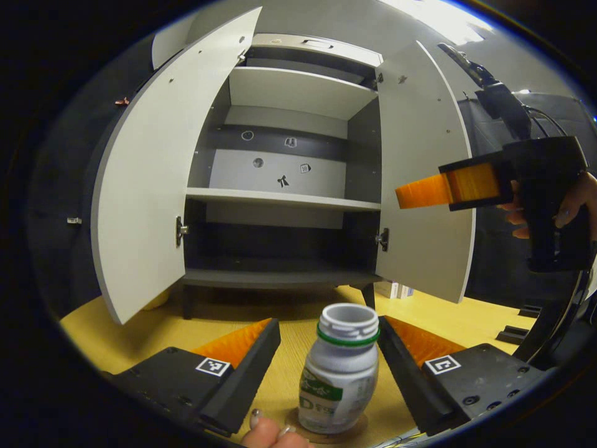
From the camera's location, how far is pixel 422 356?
0.066m

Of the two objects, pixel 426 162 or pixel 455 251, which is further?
pixel 426 162

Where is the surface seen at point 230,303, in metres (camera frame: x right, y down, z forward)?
(-0.204, 0.255, 0.510)

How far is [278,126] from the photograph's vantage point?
654 mm

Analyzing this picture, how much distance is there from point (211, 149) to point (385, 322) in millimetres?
641

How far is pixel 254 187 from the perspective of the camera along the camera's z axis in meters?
0.649

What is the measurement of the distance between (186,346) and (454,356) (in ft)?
1.410

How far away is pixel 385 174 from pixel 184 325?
2.100ft

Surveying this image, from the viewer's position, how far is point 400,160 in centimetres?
38.5

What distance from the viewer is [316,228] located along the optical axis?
672 mm

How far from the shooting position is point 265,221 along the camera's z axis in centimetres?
64.3

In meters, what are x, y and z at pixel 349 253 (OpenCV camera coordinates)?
(0.162, 0.108, 0.617)

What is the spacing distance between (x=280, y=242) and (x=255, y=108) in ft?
1.911

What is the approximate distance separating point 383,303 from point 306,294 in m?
0.253

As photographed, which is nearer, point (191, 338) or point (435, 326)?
point (191, 338)

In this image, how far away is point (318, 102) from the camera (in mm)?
591

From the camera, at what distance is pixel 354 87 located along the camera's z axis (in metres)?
0.467

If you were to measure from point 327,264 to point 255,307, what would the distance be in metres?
0.257

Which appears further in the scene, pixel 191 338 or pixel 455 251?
pixel 191 338

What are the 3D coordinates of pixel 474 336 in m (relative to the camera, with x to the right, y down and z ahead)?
(0.420, 0.323, 0.265)

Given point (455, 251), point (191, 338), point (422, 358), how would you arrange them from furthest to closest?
point (191, 338)
point (455, 251)
point (422, 358)

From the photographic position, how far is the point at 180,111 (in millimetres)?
239

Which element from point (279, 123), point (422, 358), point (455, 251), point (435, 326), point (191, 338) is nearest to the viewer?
point (422, 358)
